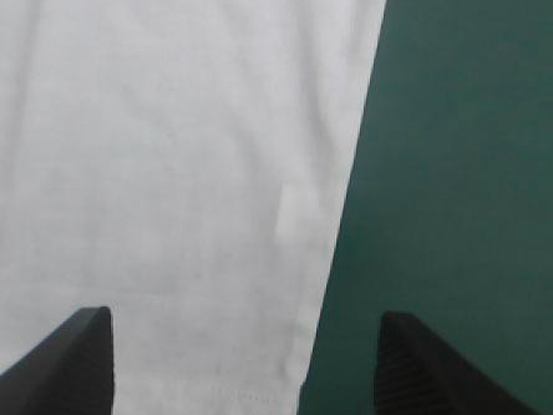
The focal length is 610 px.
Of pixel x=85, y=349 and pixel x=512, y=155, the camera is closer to pixel x=85, y=349.
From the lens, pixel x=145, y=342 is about 237 mm away.
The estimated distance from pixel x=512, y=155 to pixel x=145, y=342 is 157 mm.
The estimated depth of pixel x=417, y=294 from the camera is 241 mm.
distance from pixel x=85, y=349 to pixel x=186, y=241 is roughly 132 mm
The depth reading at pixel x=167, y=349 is 238 mm.
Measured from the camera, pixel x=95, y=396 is 108 mm away.
